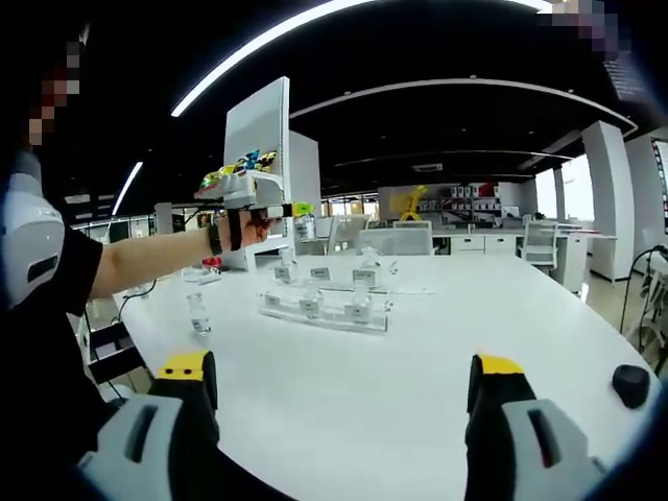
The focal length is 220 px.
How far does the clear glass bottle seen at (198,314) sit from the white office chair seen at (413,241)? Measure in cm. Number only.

116

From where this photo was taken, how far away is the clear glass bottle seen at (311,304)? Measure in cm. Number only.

48

